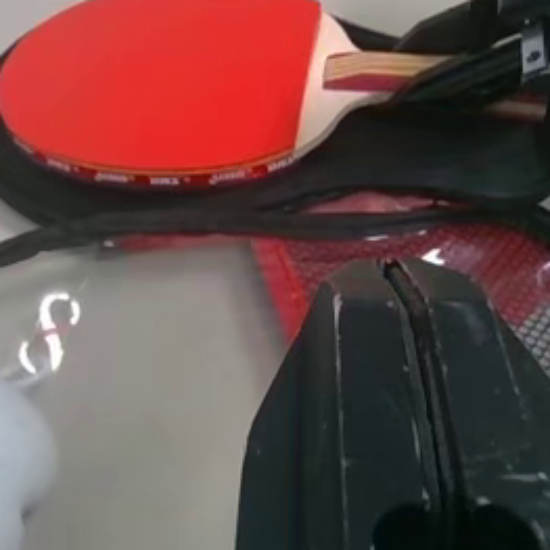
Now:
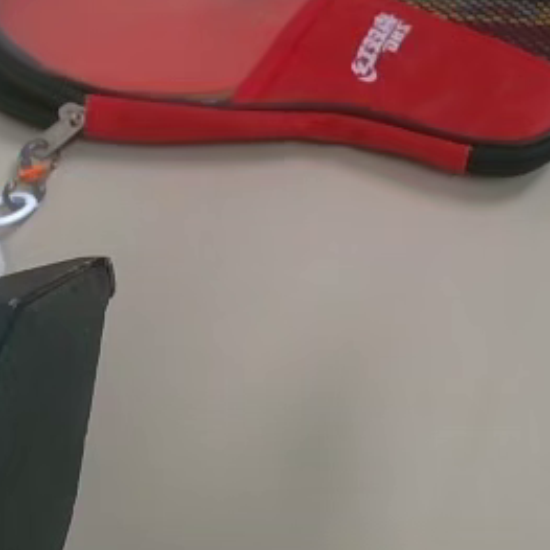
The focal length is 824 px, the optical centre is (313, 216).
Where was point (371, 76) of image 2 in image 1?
moved
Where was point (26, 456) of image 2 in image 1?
on the gripper
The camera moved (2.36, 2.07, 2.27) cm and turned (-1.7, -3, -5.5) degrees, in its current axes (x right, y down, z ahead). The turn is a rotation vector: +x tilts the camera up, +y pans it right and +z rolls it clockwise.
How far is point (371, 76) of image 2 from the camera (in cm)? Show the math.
Same point in image 1: it moved, so can't triangulate
Depth by eye ≈ 30.3 cm
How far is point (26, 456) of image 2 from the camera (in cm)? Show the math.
Same point in image 1: it moves with the camera, so can't triangulate
Depth by eye ≈ 7.2 cm
